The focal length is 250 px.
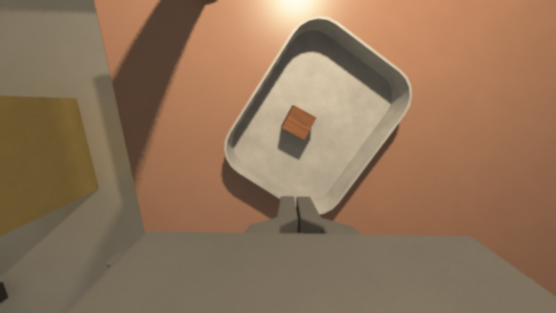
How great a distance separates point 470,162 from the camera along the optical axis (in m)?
0.497

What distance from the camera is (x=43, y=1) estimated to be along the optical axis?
1.260 metres

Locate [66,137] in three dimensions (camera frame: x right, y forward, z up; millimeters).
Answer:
(-1055, 1261, 93)

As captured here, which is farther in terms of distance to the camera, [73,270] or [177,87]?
[73,270]

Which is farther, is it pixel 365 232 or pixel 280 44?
pixel 365 232

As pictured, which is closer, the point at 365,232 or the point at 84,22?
the point at 365,232

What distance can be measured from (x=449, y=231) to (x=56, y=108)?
1633 millimetres

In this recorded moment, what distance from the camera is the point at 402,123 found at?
47.9 centimetres

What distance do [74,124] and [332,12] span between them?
145.5cm

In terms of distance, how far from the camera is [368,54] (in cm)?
40.9

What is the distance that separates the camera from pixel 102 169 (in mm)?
1435

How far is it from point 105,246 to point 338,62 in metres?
1.732

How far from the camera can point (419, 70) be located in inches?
18.12

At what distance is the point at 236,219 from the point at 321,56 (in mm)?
350

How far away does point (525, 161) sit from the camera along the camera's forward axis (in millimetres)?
499

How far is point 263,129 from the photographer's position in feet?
1.552

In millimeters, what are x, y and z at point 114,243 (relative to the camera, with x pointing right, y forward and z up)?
(-989, 1528, -522)
